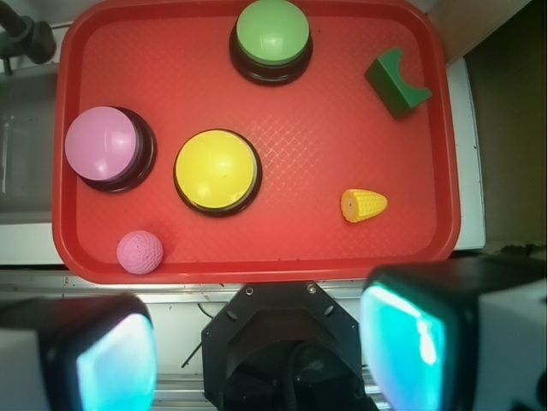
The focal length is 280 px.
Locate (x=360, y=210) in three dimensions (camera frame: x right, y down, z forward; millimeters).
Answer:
(93, 1, 260)

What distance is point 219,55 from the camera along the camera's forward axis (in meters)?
0.297

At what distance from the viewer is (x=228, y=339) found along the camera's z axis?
259 millimetres

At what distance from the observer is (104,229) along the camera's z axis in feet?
0.932

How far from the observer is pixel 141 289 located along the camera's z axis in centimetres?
28.8

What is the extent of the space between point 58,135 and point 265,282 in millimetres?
257

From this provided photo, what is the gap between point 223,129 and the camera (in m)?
0.287

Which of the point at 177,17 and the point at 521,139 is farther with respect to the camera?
the point at 177,17

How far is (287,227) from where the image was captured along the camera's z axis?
0.288 metres

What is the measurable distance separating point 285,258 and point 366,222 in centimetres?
9.2

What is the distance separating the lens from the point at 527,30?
223 millimetres

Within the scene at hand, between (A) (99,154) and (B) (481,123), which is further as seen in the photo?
(B) (481,123)

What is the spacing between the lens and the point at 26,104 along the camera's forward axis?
0.295 meters

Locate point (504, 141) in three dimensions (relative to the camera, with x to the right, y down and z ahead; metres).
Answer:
(0.255, -0.071, 0.272)

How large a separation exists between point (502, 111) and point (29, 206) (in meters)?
0.515

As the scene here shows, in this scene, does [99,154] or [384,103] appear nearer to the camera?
[99,154]

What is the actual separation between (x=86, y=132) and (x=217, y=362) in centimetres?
24.8

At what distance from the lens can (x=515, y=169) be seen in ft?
0.861

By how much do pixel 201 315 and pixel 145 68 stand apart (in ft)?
0.878

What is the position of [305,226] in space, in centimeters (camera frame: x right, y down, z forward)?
(4.6, 1.7, 28.9)

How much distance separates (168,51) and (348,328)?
0.335 metres
